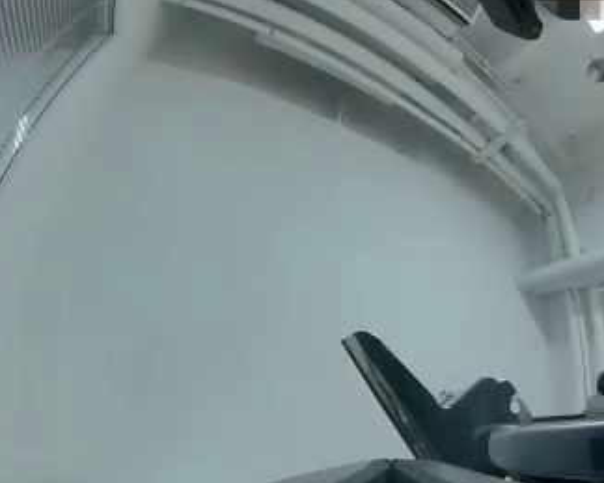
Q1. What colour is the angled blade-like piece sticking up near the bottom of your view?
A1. It is a dark grey or black colour.

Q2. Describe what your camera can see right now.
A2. Most of the view is a plain, pale wall, with white pipes or conduits curving along the top and down the right side. Dark gripper parts stick up at the lower right, and part of a framed pane or panel with fine lines shows at the top left.

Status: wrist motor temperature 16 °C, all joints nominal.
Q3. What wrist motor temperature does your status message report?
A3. The status message reports a wrist motor temperature of 16 °C.

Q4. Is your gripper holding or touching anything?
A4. Nothing that can be seen

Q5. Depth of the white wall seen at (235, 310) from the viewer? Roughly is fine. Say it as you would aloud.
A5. ninety-eight centimetres

